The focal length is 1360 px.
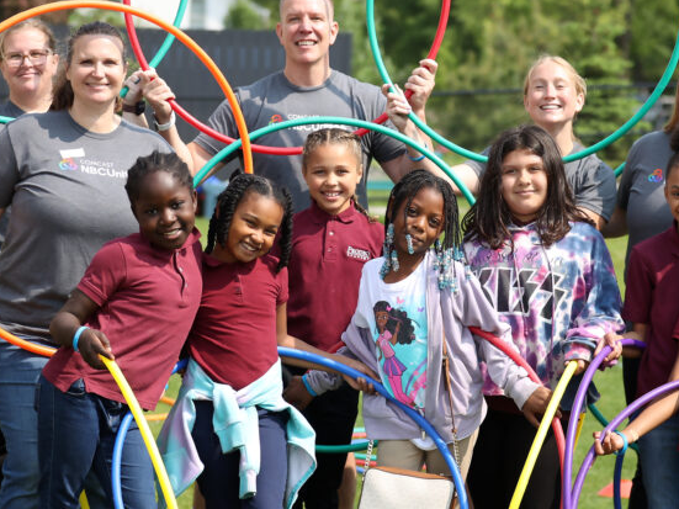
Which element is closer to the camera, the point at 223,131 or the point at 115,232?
the point at 115,232

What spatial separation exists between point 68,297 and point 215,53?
16333 mm

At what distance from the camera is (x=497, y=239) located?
16.7 ft

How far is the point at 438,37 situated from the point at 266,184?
6.40ft

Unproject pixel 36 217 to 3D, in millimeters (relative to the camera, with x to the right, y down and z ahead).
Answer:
(-1103, -135, 4971)

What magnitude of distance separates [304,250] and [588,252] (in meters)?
1.11

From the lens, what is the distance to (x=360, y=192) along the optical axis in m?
6.40

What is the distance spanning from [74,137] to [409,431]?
1667 mm

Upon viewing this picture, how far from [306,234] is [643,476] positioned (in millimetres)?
1600

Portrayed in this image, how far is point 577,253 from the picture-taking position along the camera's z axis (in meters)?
5.07

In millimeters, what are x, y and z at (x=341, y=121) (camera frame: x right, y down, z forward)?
(10, -523, 5337)

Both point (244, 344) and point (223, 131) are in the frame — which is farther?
point (223, 131)

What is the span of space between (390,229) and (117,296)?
1.05 metres

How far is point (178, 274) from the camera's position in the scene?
4824mm

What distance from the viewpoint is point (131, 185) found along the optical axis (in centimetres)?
480

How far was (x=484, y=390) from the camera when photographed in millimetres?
5099

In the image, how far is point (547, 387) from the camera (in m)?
5.10

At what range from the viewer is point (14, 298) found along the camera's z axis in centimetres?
506

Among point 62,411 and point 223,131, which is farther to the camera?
point 223,131

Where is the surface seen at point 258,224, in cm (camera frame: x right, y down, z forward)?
(-29, -11, 489)

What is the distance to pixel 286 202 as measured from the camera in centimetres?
498
